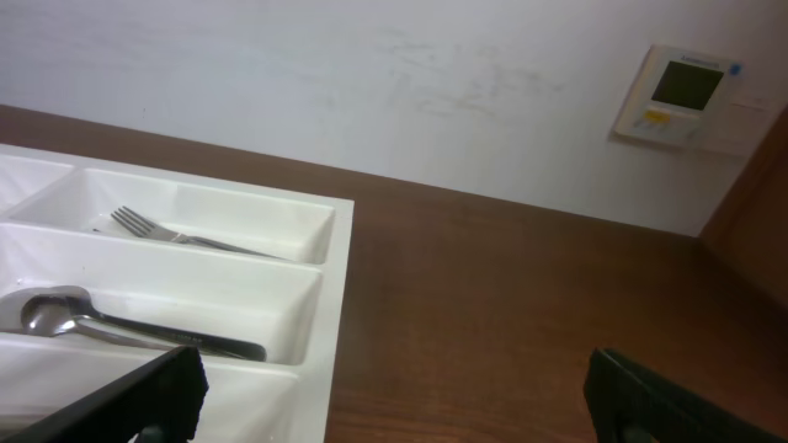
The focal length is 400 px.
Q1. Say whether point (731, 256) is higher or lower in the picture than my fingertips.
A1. higher

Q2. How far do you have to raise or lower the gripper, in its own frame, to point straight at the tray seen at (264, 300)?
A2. down 12.2 cm

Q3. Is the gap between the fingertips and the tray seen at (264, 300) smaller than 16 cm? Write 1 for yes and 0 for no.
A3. 0

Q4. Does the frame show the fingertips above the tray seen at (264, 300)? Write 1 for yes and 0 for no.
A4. 0

